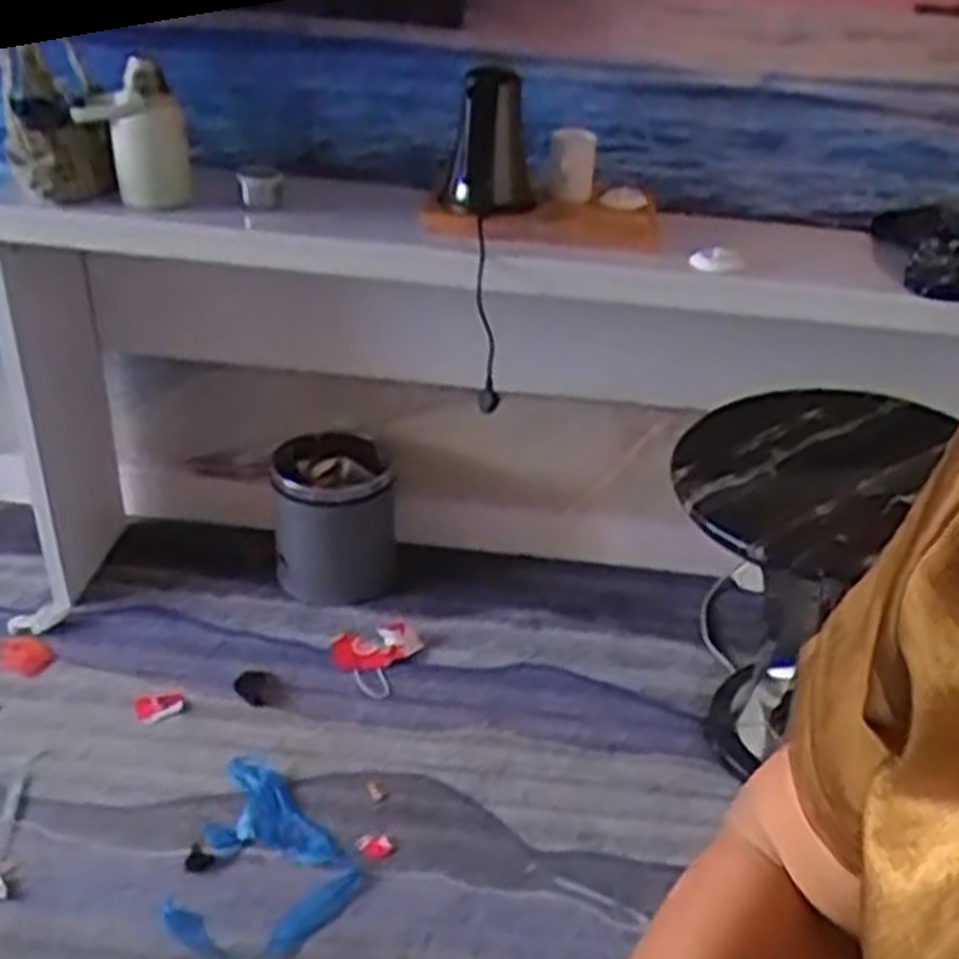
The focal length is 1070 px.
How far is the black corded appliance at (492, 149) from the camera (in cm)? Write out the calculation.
Opposite edges: (471, 68), (488, 214)
True size ≈ 22.8 cm
Size in pixels = √((488 − 471)² + (214 − 68)²) = 147 px
Distance = focal length × true size ÷ size in pixels = 1070 × 22.8 ÷ 147 = 166.0 cm
